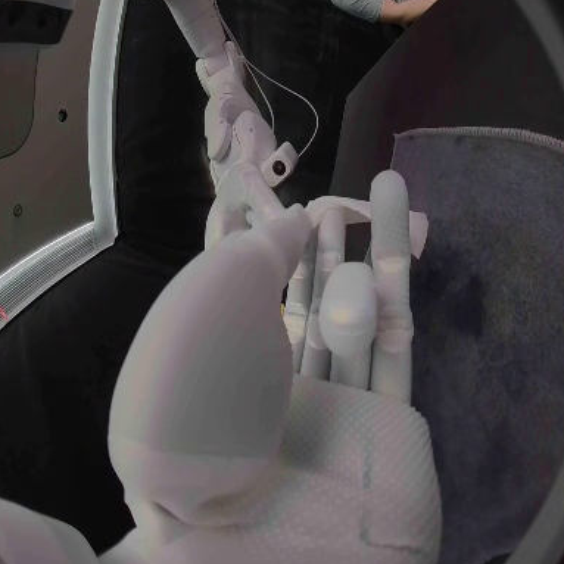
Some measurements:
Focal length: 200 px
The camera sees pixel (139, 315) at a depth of 88.1 cm.
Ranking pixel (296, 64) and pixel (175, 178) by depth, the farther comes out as pixel (175, 178).
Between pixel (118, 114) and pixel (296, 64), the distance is 119.6 cm.
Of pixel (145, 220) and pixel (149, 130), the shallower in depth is pixel (149, 130).
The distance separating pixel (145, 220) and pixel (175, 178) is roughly 34.0 cm.
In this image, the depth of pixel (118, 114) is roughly 87.9 cm.
